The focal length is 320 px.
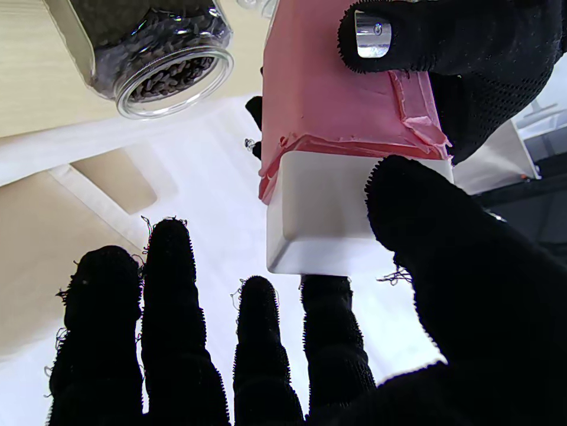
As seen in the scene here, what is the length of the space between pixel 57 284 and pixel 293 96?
44.9 cm

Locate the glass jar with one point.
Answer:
(156,49)

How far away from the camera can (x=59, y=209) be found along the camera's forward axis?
0.452m

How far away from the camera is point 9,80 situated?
339 millimetres

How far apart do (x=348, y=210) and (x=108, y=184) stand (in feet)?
1.674

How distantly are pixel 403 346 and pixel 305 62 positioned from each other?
895mm

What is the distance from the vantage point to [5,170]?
424 mm

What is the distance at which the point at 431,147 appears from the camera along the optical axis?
12.3 centimetres

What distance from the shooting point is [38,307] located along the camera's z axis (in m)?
0.394

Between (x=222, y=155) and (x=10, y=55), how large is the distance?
0.415 m

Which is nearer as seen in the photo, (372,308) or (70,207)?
(70,207)

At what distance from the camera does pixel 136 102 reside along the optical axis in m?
0.242

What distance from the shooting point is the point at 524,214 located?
3.852m

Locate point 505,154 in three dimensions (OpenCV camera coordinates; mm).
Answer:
(1849, -492, 2828)

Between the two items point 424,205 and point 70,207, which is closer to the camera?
point 424,205

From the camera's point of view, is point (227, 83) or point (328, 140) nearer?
point (328, 140)

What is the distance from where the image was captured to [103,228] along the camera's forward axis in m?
0.479

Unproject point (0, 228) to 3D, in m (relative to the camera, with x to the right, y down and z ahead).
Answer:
(-0.376, 0.020, 0.400)
